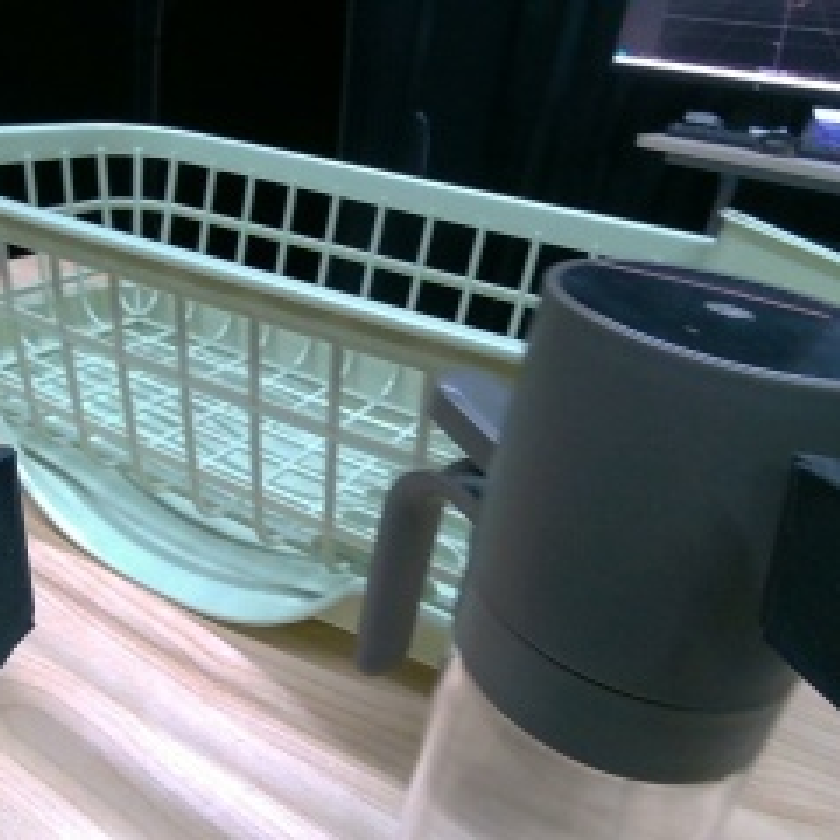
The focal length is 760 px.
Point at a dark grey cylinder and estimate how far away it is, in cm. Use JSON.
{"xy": [698, 376], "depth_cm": 9.7}
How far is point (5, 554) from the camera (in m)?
0.089
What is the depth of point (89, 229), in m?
0.251
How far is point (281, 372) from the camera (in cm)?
46.0
